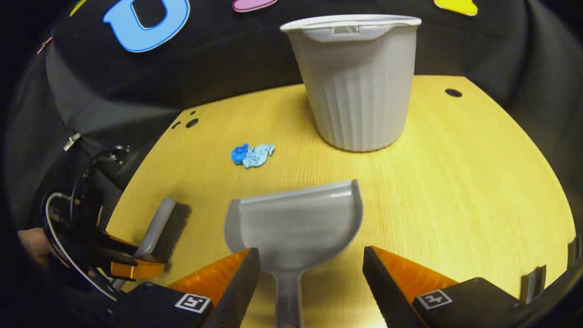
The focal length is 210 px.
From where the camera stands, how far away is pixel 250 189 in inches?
13.29

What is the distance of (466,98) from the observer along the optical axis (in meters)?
0.36

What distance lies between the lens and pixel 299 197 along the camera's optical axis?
11.32 inches

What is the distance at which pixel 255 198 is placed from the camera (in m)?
0.31

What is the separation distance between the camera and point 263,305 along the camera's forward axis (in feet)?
0.62

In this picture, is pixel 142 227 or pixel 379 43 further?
pixel 142 227

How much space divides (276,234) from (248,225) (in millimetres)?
48

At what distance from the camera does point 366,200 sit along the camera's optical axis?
0.869 ft

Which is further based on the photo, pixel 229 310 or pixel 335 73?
pixel 335 73

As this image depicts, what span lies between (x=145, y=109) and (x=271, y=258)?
0.82m

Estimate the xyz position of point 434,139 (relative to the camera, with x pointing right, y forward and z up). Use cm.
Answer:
(25.6, 30.3, 5.0)

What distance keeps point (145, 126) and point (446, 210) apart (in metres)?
1.01

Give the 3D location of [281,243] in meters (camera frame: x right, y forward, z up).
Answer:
(-0.014, 0.248, -0.117)

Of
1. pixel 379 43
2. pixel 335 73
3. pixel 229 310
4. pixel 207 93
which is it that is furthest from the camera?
pixel 207 93

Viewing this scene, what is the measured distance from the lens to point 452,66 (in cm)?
42.0

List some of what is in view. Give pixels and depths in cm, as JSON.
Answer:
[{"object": "dustpan", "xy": [296, 229], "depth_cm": 25.9}, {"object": "trash", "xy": [252, 154], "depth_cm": 37.9}, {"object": "bin", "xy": [355, 87], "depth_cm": 23.9}, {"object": "table", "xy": [473, 183], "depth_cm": 21.9}]

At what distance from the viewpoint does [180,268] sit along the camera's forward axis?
0.822 ft

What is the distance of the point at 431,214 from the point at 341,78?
0.23 meters
